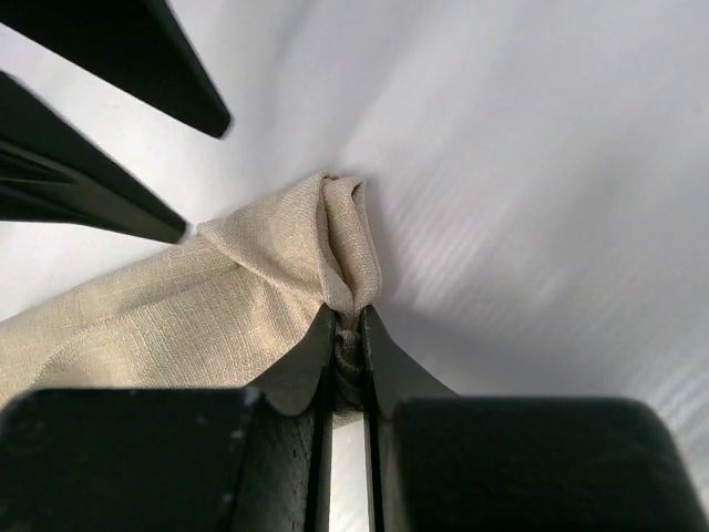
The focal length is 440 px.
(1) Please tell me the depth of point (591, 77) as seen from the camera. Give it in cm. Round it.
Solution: 12
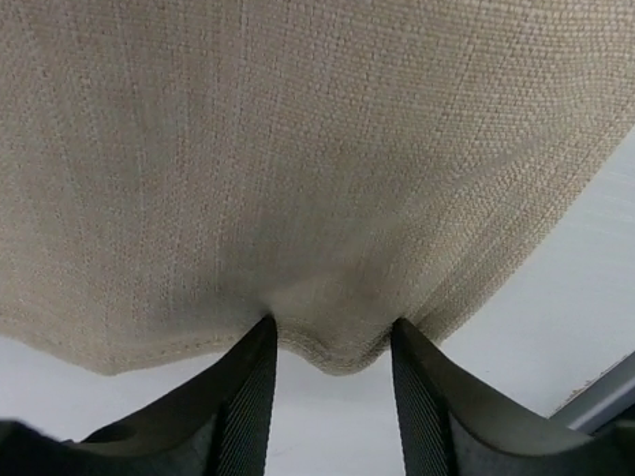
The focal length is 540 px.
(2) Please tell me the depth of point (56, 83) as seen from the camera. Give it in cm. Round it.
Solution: 10
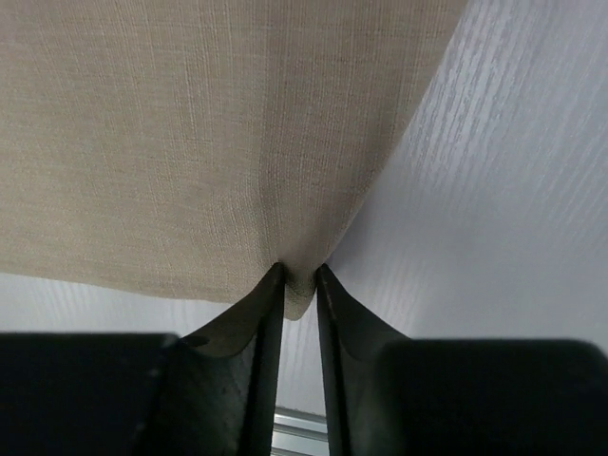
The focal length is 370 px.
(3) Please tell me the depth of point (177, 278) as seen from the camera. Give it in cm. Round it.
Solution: 17
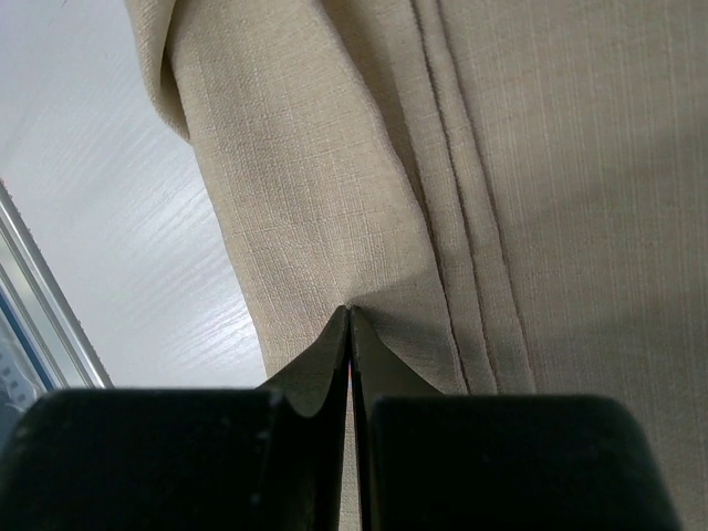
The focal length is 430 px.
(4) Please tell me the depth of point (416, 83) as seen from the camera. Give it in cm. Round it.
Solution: 12
